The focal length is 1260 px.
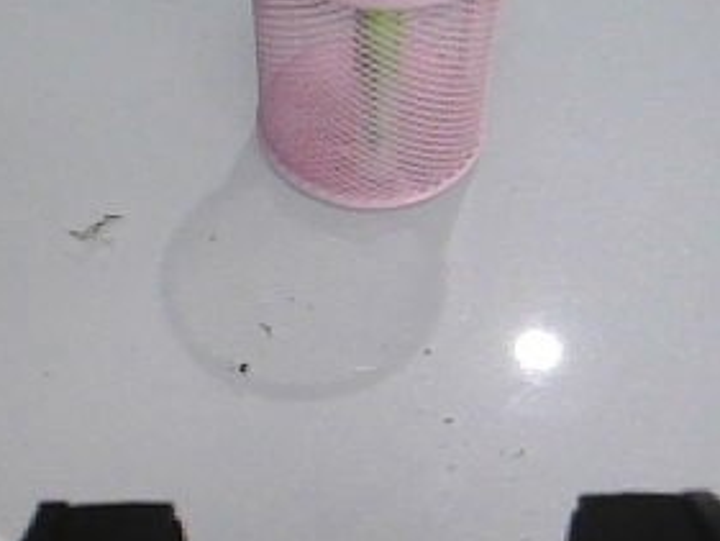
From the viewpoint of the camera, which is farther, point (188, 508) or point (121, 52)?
point (121, 52)

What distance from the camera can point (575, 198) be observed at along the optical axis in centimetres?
43.7

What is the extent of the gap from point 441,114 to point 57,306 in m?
0.138

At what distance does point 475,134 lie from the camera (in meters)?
0.435

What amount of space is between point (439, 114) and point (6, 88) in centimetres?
16.7

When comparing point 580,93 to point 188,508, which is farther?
point 580,93

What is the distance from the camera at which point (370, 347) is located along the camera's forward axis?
1.312 feet

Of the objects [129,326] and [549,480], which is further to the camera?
[129,326]

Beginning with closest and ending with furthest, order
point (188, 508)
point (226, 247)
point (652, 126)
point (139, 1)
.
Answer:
point (188, 508), point (226, 247), point (652, 126), point (139, 1)

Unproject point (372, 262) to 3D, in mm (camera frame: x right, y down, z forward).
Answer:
(4, -3, 419)

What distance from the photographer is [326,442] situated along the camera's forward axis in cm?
38.0

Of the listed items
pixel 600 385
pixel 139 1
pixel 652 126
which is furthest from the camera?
pixel 139 1

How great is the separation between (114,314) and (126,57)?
0.116 m

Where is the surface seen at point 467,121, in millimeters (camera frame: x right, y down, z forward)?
(36, -50, 419)

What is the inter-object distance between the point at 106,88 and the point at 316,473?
175 millimetres

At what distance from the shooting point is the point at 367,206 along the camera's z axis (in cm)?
43.1

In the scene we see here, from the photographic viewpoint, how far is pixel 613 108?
462 mm

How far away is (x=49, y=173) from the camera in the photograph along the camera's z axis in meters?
0.439

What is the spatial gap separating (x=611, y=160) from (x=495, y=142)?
0.041 meters

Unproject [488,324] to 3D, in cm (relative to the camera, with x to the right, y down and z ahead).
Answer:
(4.1, 1.7, 40.6)

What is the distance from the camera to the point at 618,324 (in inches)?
16.03

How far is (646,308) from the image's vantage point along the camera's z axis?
0.411 m

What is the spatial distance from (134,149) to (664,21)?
210mm
